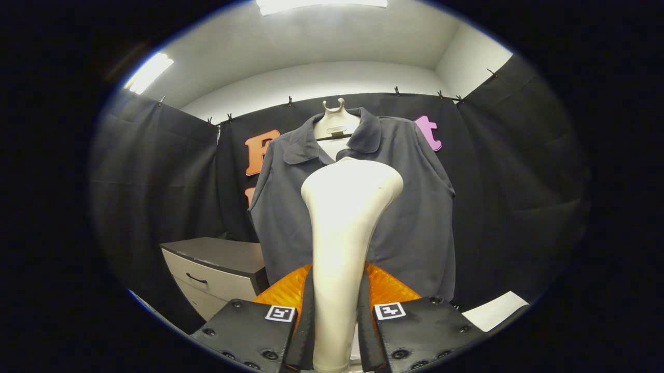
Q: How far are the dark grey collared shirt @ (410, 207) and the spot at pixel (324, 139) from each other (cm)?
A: About 27.3 centimeters
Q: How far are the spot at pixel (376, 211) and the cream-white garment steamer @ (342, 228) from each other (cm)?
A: About 3.1 centimeters
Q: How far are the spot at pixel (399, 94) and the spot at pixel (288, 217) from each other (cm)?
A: About 129.1 centimeters
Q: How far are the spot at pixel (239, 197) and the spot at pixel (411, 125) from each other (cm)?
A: About 118.6 centimeters
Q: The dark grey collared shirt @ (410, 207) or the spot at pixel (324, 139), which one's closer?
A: The dark grey collared shirt @ (410, 207)
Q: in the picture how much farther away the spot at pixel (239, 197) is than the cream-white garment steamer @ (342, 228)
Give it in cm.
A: About 98.4 centimeters
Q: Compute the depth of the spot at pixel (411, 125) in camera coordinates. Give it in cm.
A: About 36.7 centimeters
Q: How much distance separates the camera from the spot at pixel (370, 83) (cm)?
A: About 158.8 centimeters
